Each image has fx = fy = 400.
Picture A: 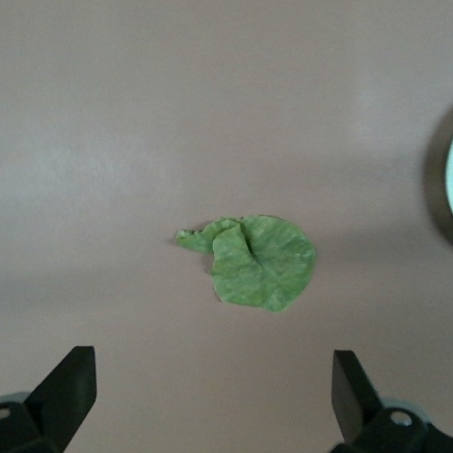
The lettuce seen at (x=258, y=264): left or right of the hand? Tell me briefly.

For the lettuce seen at (x=258, y=264), it's right.

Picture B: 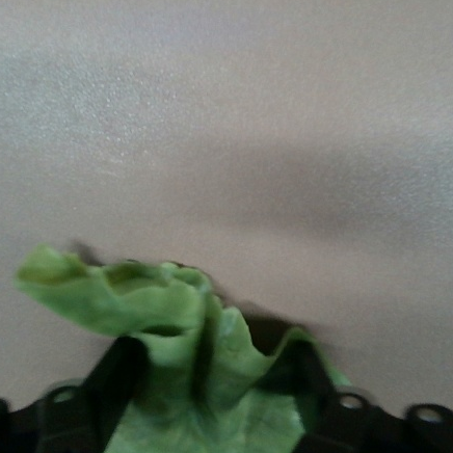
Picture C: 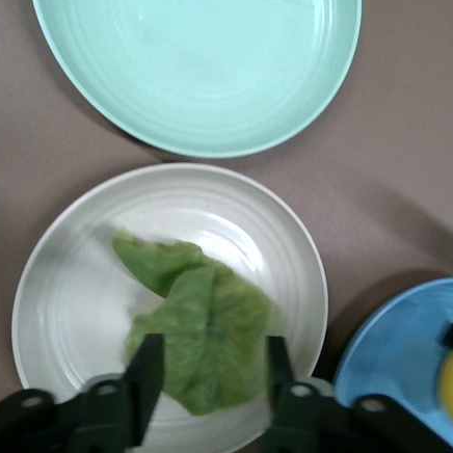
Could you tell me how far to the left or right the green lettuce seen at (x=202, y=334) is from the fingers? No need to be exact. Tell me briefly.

Best guess: 15 millimeters left.

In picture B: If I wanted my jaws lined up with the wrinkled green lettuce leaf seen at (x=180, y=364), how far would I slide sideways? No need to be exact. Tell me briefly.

Something like 9 millimeters left.

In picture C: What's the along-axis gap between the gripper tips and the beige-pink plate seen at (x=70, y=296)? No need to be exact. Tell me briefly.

Around 81 millimeters to go.

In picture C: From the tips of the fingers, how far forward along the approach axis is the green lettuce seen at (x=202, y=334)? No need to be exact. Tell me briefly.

Roughly 97 millimeters ahead of the tips.

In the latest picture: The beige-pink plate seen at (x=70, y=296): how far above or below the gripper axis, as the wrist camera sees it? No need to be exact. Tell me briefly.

Just 7 millimeters up.

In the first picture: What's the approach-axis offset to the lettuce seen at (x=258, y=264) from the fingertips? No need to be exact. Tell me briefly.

About 265 millimeters.

